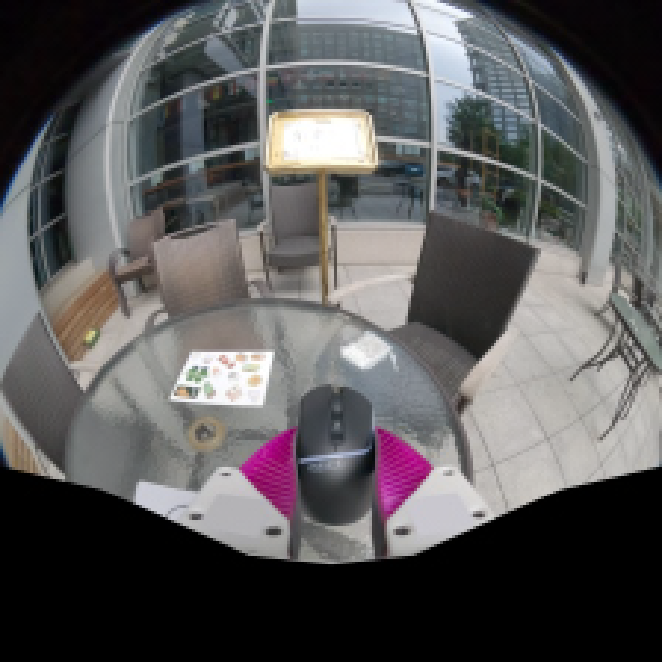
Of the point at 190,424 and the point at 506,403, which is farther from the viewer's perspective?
the point at 506,403

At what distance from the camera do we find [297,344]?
590 millimetres

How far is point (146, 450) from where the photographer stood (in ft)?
1.146

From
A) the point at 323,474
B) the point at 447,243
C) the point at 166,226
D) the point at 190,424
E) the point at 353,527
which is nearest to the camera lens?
the point at 323,474

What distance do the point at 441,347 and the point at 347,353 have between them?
0.687 metres

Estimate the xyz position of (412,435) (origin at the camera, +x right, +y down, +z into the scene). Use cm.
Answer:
(13.5, 17.6, 39.2)

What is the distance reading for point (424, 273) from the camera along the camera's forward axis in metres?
1.099

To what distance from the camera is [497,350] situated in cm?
67.9

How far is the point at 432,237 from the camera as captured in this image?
1020 millimetres

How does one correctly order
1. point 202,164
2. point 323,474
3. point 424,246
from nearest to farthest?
point 323,474 < point 424,246 < point 202,164

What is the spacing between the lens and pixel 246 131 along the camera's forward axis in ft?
6.592

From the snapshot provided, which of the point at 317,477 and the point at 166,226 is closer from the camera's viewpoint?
the point at 317,477

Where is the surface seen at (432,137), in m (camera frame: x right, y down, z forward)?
(1.078, -2.050, 1.998)

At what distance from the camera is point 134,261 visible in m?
2.246

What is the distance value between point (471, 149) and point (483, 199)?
69.8 centimetres

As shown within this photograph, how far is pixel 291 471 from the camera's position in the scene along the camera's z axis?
0.102 m

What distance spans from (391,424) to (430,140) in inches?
114.97

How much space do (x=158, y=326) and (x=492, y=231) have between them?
1.243m

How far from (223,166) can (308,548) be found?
10.274ft

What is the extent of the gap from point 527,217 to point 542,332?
1970mm

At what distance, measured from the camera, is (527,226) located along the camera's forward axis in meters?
2.633

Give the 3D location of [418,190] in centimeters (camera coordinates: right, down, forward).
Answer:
(100.6, -162.4, 257.2)

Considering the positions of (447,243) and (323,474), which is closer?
(323,474)
